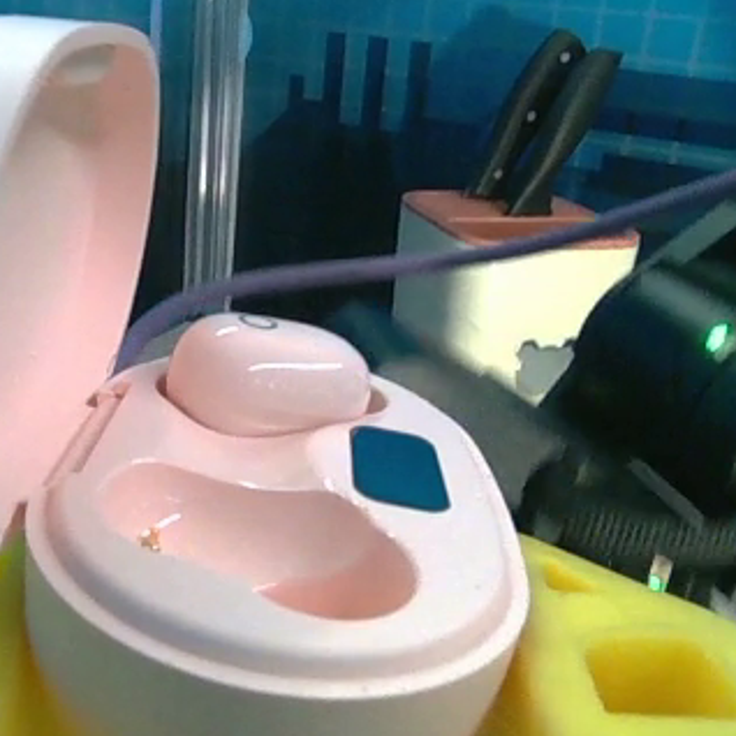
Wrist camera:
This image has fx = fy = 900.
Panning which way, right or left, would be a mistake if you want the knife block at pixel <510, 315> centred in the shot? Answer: Left
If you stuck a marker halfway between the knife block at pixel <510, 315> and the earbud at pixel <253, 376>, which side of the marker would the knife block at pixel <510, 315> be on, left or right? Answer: Right
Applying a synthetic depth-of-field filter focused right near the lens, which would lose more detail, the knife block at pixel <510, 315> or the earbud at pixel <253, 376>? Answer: The knife block
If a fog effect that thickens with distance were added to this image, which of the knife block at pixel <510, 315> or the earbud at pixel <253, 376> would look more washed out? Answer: The knife block
